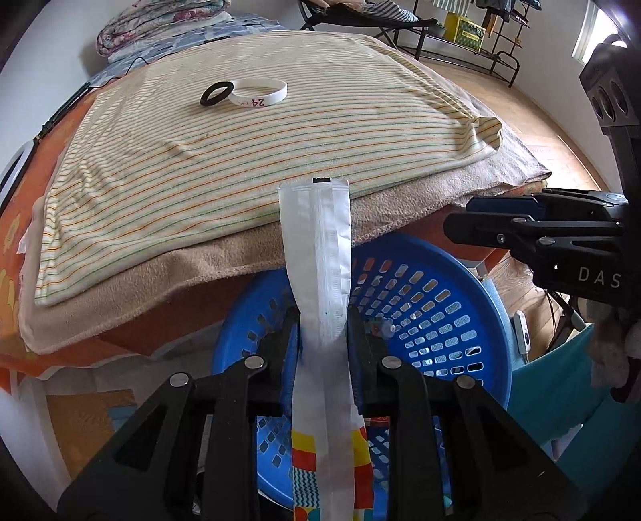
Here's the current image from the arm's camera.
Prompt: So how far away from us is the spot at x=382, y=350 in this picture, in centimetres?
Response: 8.4 cm

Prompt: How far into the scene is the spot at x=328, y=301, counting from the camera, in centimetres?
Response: 10.2 cm

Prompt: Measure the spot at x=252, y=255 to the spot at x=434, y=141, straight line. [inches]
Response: 7.6 in

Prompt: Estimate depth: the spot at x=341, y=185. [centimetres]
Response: 12.6 cm

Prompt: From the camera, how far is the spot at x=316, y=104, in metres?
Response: 0.205 m

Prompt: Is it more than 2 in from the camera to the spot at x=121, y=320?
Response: yes

